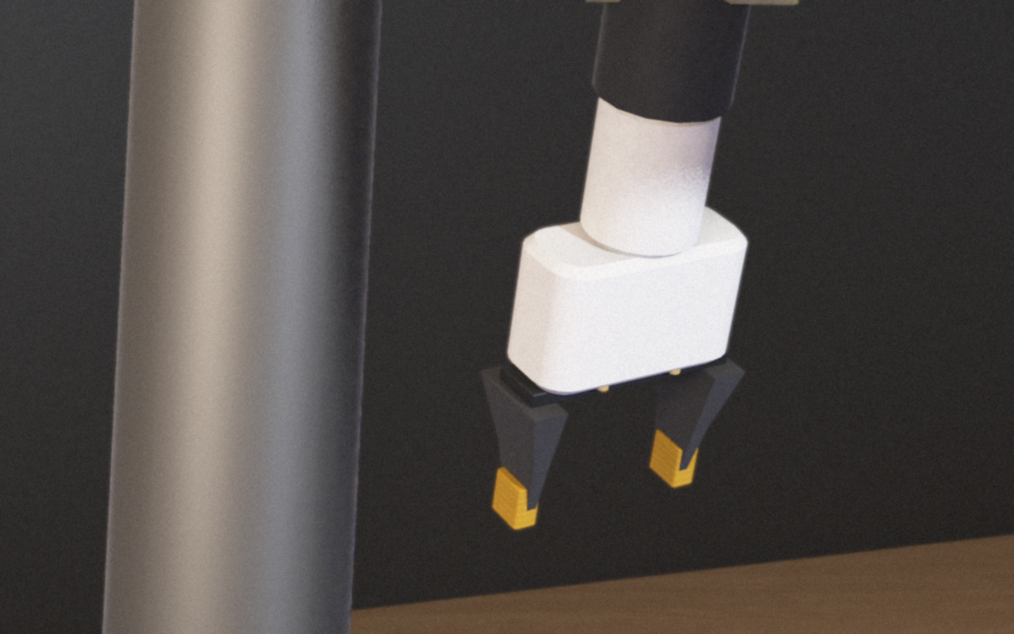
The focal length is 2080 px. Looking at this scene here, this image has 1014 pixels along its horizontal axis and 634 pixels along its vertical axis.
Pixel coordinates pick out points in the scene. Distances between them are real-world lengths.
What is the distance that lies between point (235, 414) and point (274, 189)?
45 mm

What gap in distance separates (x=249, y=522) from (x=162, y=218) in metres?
0.063

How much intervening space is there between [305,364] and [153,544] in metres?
0.047

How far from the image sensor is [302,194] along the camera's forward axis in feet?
1.357

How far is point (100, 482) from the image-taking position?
3.928 metres

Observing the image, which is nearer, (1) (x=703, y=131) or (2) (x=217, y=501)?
(2) (x=217, y=501)

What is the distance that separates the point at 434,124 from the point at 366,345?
17.83 inches

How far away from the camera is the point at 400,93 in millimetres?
4021

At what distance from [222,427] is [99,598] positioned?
366.5cm

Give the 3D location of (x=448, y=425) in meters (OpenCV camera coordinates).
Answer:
(-0.117, 0.217, 4.177)

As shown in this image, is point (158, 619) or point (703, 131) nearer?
point (158, 619)

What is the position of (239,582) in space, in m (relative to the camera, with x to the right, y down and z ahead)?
(-0.053, 0.052, 0.410)

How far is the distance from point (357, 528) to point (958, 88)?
1607 millimetres

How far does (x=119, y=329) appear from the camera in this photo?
43.0 cm

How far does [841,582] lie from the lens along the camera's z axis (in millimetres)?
4382

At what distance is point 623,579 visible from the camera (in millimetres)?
4385

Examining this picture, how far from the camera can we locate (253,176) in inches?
16.15

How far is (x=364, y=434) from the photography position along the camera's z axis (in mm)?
4112

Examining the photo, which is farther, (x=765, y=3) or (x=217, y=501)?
(x=765, y=3)

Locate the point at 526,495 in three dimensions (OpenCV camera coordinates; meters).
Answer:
(0.007, 0.069, 0.802)

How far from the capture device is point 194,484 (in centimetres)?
41.0
